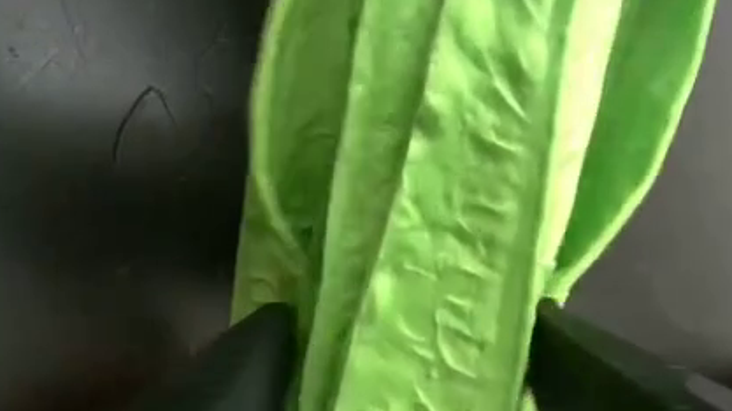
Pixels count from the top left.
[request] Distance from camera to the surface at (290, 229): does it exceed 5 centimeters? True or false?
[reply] true
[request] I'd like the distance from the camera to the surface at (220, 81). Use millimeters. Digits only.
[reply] 108
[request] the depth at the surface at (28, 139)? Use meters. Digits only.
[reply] 0.10
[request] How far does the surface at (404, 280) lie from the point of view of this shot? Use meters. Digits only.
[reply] 0.09
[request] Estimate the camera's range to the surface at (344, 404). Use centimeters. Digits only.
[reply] 9
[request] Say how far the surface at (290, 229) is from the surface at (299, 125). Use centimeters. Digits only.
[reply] 2
